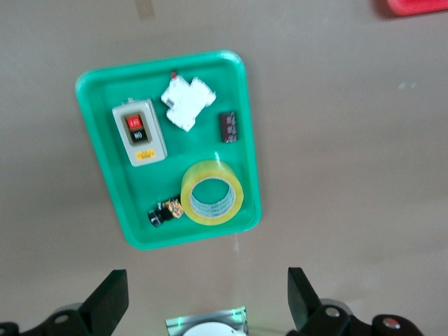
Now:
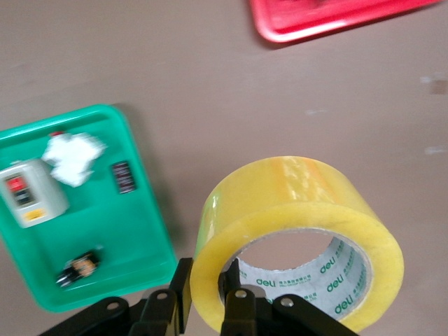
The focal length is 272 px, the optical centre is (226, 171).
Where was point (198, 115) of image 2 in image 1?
[306, 75]
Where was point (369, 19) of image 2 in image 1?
out of view
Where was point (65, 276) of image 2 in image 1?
[156, 217]
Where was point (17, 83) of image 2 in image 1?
[138, 16]
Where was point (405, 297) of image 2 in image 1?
[432, 257]
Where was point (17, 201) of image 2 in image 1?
[132, 139]
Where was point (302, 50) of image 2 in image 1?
[414, 24]
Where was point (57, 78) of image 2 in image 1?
[179, 16]
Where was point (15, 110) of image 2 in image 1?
[130, 45]
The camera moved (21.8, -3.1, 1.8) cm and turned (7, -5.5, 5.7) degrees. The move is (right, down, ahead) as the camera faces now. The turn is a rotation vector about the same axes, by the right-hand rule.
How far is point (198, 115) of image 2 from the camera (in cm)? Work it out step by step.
In image 1: (306, 75)
Lens distortion: small
With the camera's turn undone = (306, 75) rotated by (-7, 5.5, -5.7) degrees = (323, 100)
Shift in x = 323 - 198 = 125 px
Pixels from centre = 323 - 226 = 97 px
Depth = (focal length * move right - pixels from centre * move ahead) / shift = (272 * 21.8 - 97 * 1.8) / 125 = (5929.6 - 174.6) / 125 = 5755 / 125 = 46.0 cm
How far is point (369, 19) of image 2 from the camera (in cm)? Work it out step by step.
In image 1: out of view, so can't triangulate
Depth by eye ~ 41.9 cm
